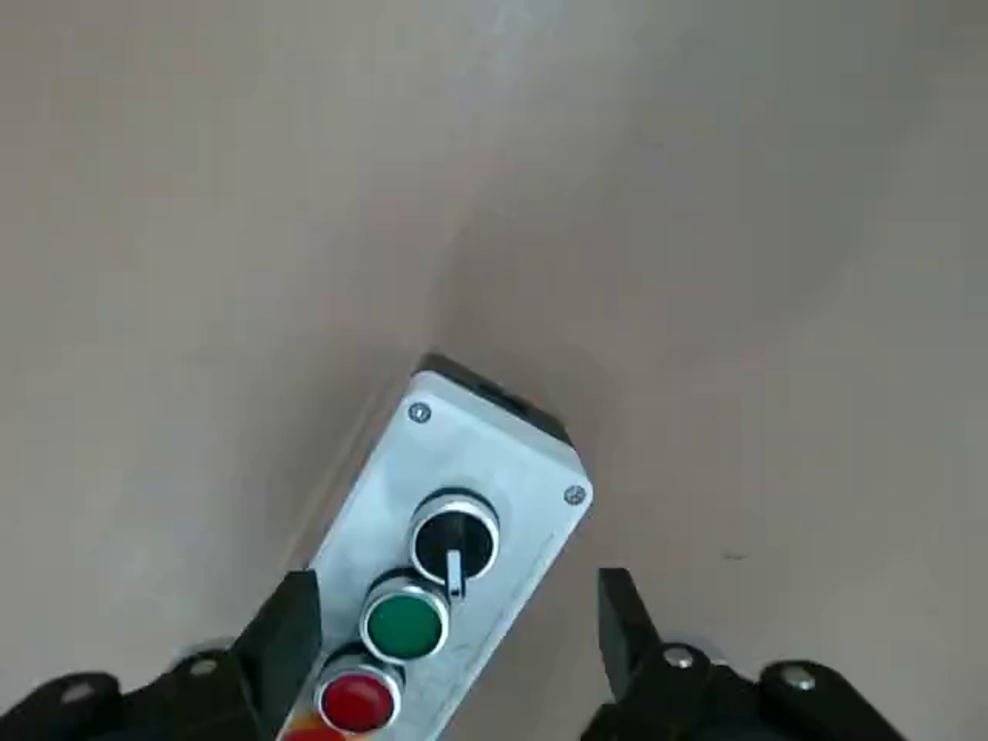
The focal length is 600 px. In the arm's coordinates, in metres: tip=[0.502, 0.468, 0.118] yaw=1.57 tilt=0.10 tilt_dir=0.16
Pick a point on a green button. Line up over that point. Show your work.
Green button: at (403, 621)
Going straight down, the gripper lands at: (467, 528)
Error right in the picture ≈ -0.020 m
Error up in the picture ≈ -0.031 m
Picture right, in the arm's axes = (cos(yaw), sin(yaw)) = (cos(1.57), sin(1.57)) = (0.001, 1.000)
Picture up, in the arm's axes = (-sin(yaw), cos(yaw)) = (-1.000, 0.001)
Move = error right * picture right + error up * picture up = -0.020 * (0.001, 1.000) + (-0.031) * (-1.000, 0.001) = (0.031, -0.020) m
Target = tip + move = (0.502, 0.468) + (0.031, -0.020) = (0.533, 0.448) m
Distance to move = sqrt(0.031^2 + (-0.020)^2) = 0.037 m
Already lined up (within 0.02 m)? 0.037 >= 0.02, so no
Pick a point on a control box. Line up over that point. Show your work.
Control box: at (471, 493)
Going straight down, the gripper lands at: (467, 528)
Error right in the picture ≈ 0.001 m
Error up in the picture ≈ 0.008 m
Picture right, in the arm's axes = (cos(yaw), sin(yaw)) = (cos(1.57), sin(1.57)) = (0.001, 1.000)
Picture up, in the arm's axes = (-sin(yaw), cos(yaw)) = (-1.000, 0.001)
Move = error right * picture right + error up * picture up = 0.001 * (0.001, 1.000) + 0.008 * (-1.000, 0.001) = (-0.008, 0.001) m
Target = tip + move = (0.502, 0.468) + (-0.008, 0.001) = (0.494, 0.469) m
Distance to move = sqrt((-0.008)^2 + 0.001^2) = 0.008 m
Already lined up (within 0.02 m)? 0.008 < 0.02, so yes
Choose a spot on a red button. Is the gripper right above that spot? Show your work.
Red button: at (358, 703)
Going straight down, the gripper lands at: (467, 528)
Error right in the picture ≈ -0.036 m
Error up in the picture ≈ -0.061 m
Picture right, in the arm's axes = (cos(yaw), sin(yaw)) = (cos(1.57), sin(1.57)) = (0.001, 1.000)
Picture up, in the arm's axes = (-sin(yaw), cos(yaw)) = (-1.000, 0.001)
Move = error right * picture right + error up * picture up = -0.036 * (0.001, 1.000) + (-0.061) * (-1.000, 0.001) = (0.061, -0.036) m
Target = tip + move = (0.502, 0.468) + (0.061, -0.036) = (0.563, 0.432) m
Distance to move = sqrt(0.061^2 + (-0.036)^2) = 0.071 m
Lined up (within 0.02 m)? 0.071 >= 0.02, so no
